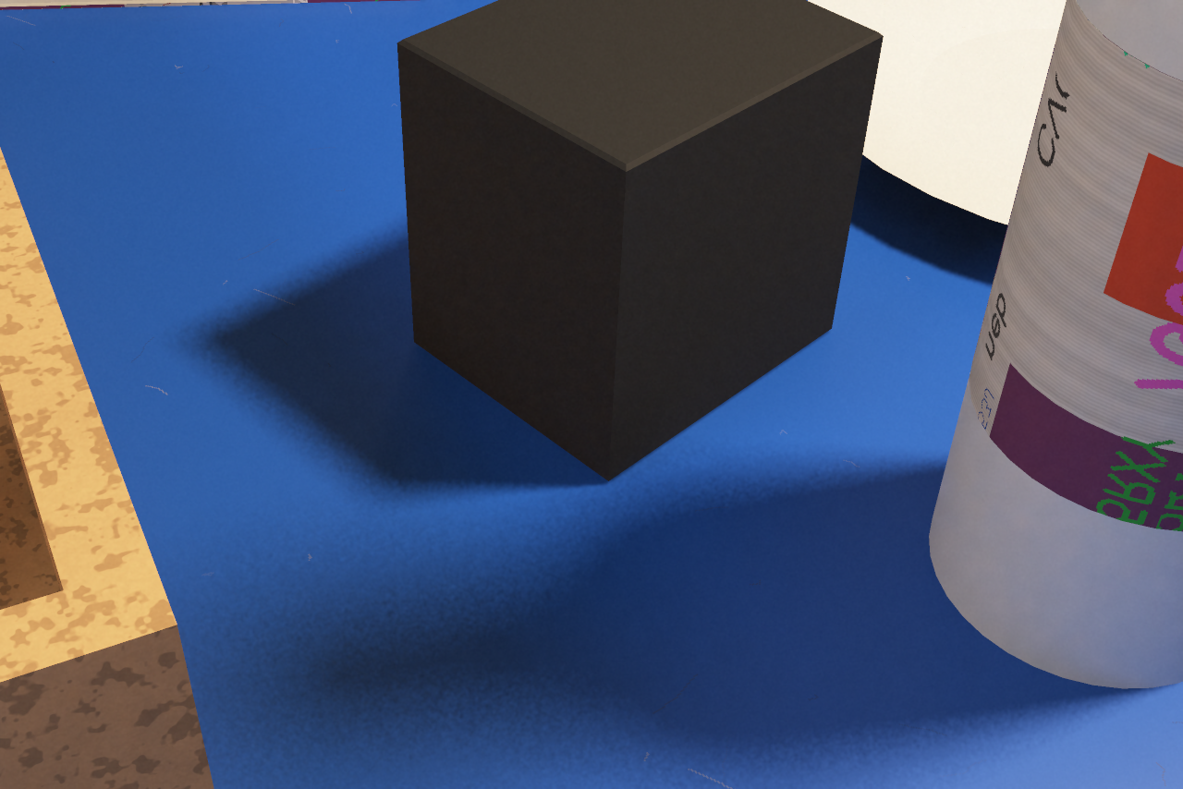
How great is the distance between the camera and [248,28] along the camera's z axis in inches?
17.30

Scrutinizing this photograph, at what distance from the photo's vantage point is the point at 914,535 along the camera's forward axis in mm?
293

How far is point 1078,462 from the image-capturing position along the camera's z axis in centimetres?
24.0

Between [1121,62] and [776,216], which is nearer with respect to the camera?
[1121,62]

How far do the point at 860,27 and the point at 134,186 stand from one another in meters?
0.187

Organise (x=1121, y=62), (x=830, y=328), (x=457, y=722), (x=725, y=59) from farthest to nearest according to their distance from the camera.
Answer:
(x=830, y=328) > (x=725, y=59) > (x=457, y=722) > (x=1121, y=62)

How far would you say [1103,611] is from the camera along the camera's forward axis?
0.837 ft

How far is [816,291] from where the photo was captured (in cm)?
32.6

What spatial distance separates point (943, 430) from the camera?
31.7 centimetres

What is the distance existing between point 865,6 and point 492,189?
19.4cm

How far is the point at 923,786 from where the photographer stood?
0.250 m

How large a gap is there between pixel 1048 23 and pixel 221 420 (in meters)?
0.278

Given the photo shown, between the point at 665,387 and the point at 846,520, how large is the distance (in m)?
0.044

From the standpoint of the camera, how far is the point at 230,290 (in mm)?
345

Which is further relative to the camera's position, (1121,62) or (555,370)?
(555,370)

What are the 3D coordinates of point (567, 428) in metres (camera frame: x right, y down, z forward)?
(-0.005, 0.007, 0.303)

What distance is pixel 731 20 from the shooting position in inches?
11.56

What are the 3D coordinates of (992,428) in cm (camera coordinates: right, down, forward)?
(6.8, 0.6, 25.5)

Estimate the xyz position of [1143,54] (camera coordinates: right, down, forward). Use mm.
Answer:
(74, -45, 201)

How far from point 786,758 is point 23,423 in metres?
0.133

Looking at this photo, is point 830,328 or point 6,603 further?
point 830,328

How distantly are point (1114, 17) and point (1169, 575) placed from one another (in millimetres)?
95

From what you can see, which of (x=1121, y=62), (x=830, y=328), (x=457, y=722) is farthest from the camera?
(x=830, y=328)
